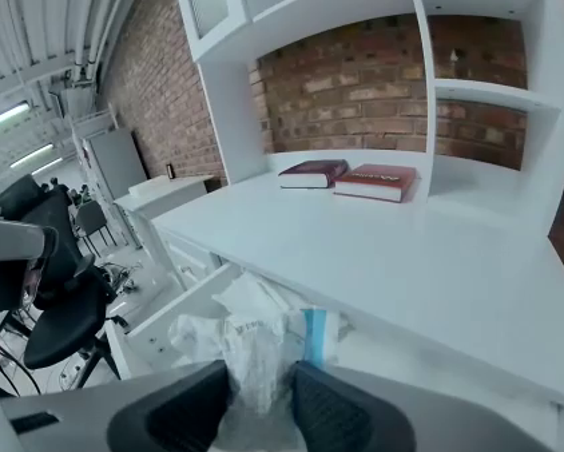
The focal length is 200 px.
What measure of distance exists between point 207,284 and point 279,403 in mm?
304

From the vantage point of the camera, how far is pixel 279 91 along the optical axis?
84.9cm

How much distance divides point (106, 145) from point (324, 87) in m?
2.48

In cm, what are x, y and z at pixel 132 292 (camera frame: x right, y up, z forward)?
(-134.9, -56.2, 147.4)

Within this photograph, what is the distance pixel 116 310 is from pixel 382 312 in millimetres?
1930

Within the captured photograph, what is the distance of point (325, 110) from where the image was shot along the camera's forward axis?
0.77 m

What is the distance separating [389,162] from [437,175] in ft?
0.53

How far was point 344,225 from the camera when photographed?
371 millimetres

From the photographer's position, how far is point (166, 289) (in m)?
1.47

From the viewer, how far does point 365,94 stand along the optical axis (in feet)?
2.15

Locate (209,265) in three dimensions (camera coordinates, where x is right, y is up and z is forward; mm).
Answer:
(-163, -86, 425)

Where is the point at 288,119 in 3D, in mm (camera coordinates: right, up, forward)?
(33, 483, 893)

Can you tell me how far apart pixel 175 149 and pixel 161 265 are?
3.731 ft

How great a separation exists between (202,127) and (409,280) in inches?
58.21

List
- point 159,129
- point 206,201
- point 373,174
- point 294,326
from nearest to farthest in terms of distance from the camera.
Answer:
point 294,326, point 373,174, point 206,201, point 159,129

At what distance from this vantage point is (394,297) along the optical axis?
0.676 feet

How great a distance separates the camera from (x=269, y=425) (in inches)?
3.09

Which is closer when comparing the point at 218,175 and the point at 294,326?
the point at 294,326

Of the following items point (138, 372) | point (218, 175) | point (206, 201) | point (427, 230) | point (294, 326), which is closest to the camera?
point (294, 326)

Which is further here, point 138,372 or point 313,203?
point 313,203

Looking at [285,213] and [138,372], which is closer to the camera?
[138,372]

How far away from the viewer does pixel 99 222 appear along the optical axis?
230.9cm

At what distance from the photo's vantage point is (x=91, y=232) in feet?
7.15
